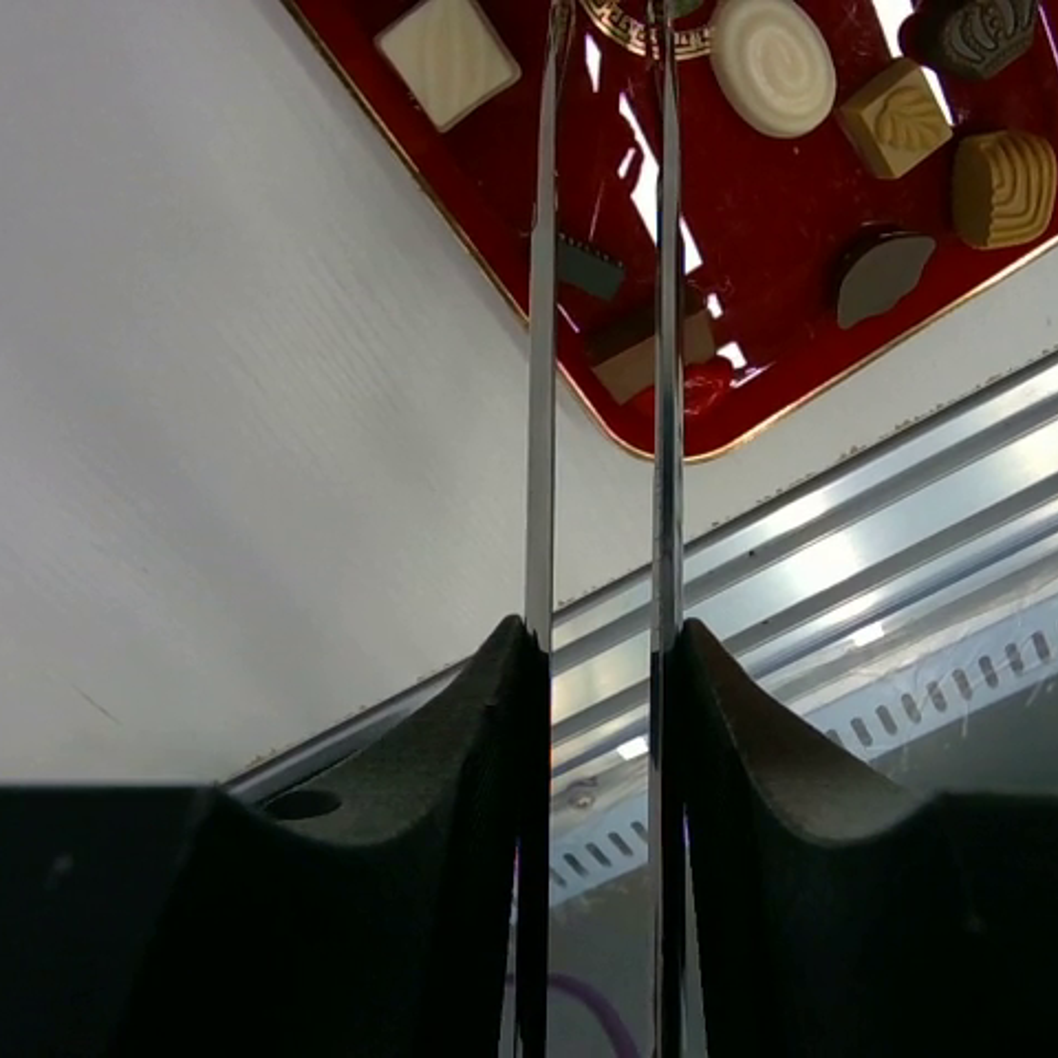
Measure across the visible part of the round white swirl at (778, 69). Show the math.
Physical span ≈ 3.0 cm
Opposite edges: (713, 69), (834, 69)
Span in the image = 834 - 713 = 121 px
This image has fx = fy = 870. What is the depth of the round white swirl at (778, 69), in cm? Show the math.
Distance = focal length · physical span / span in the image = 870 · 3.0 / 121 = 21.6 cm
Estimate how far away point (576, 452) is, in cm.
27.5
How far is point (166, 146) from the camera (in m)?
0.221
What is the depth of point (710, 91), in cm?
22.5
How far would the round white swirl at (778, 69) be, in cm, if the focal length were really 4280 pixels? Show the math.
Distance = focal length · physical span / span in the image = 4280 · 3.0 / 121 = 106.1 cm
